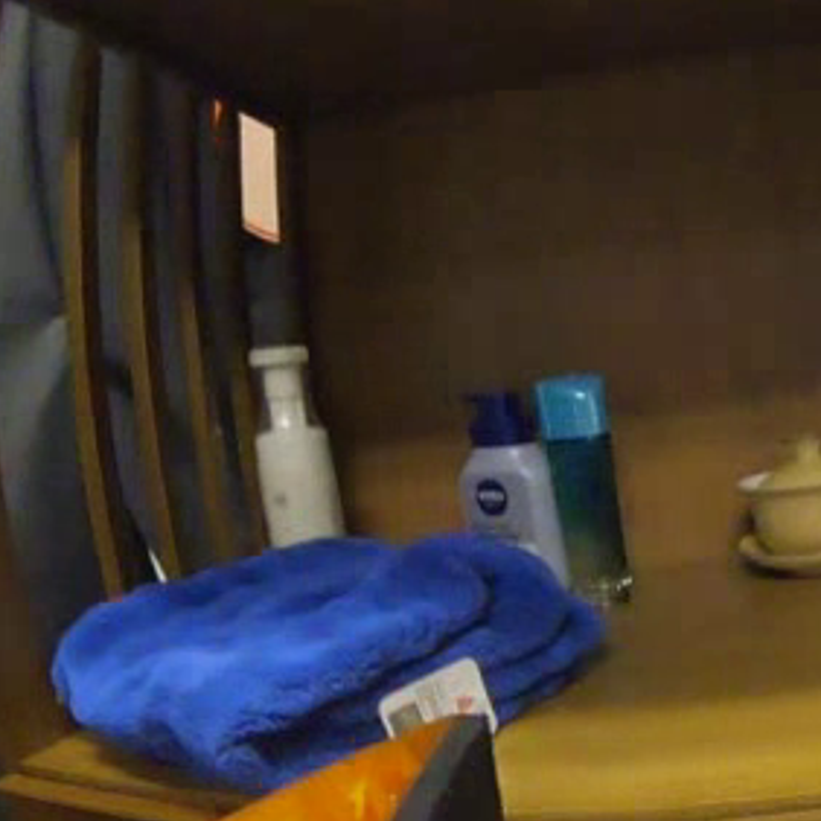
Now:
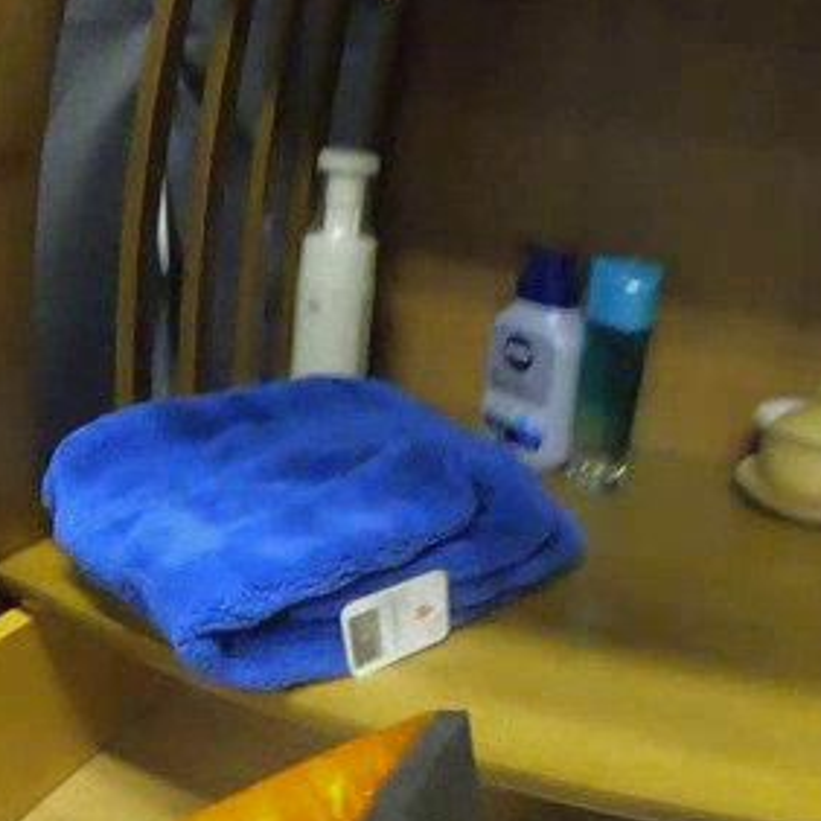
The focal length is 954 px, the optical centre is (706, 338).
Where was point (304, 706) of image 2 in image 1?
hidden
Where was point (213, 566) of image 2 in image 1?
[234, 677]
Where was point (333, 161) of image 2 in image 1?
[263, 357]
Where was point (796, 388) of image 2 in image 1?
[768, 459]
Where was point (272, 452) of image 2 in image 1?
[272, 600]
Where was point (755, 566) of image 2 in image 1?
[785, 620]
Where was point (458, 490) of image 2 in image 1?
[464, 579]
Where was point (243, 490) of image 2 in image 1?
[252, 627]
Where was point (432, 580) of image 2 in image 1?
[463, 669]
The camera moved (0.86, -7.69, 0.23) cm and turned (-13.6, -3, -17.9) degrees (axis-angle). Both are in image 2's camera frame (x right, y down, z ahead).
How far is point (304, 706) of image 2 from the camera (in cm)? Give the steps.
Match in image 1: hidden, so can't triangulate
Depth by eye ≈ 29.0 cm
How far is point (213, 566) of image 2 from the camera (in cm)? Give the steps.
Match in image 1: (234, 677)
Lens distortion: too large to triangulate
Depth by eye ≈ 27.4 cm
